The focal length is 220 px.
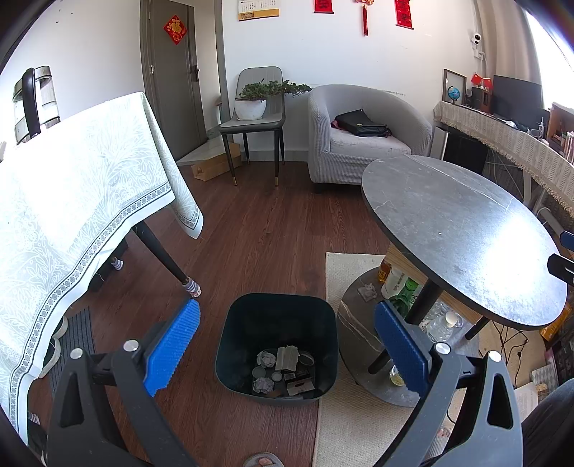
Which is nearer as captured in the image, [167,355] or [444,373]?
[444,373]

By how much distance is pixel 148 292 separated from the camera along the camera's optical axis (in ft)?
2.623

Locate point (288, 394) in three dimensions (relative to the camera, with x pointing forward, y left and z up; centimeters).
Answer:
(48.7, -1.0, -42.4)

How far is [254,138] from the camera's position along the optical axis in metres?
1.708

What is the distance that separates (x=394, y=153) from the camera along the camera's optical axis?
104.8 cm

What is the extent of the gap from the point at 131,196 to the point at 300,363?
0.625 m

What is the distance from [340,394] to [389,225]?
526mm

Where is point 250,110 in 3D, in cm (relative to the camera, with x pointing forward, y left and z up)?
(124.3, 22.3, 82.6)

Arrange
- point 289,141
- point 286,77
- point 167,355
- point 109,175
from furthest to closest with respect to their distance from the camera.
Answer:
point 289,141 → point 286,77 → point 109,175 → point 167,355

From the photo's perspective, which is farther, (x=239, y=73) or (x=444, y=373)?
(x=239, y=73)

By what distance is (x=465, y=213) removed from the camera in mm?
264

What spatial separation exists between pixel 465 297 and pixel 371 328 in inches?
16.48

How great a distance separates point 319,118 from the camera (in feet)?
3.171

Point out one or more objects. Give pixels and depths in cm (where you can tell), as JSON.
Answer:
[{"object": "cream rug", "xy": [351, 424]}, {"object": "pale green cloth", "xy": [71, 201]}, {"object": "grey armchair", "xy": [362, 140], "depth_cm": 108.0}, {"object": "plant", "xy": [256, 91], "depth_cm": 109.9}, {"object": "dark green bin", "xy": [278, 323], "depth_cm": 53.2}, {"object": "round grey marble table", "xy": [455, 230], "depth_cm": 23.3}]

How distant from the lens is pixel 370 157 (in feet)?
3.536

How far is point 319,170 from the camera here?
1.180 m

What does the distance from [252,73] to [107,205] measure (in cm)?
153.4

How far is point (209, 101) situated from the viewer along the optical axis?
235.6cm
